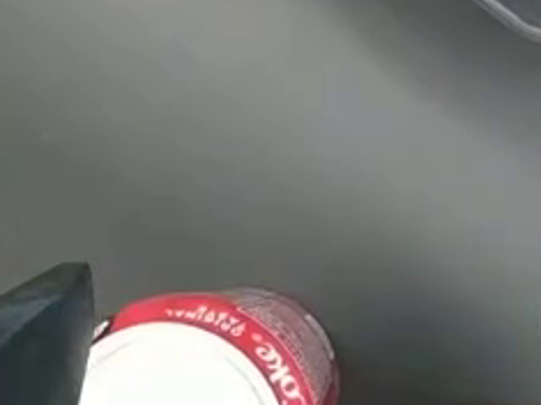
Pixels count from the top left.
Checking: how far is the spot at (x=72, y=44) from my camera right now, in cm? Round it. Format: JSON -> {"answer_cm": 31}
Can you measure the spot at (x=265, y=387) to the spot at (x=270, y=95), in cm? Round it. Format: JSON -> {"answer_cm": 16}
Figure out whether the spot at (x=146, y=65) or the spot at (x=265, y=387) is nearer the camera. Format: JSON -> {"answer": "spot at (x=265, y=387)"}
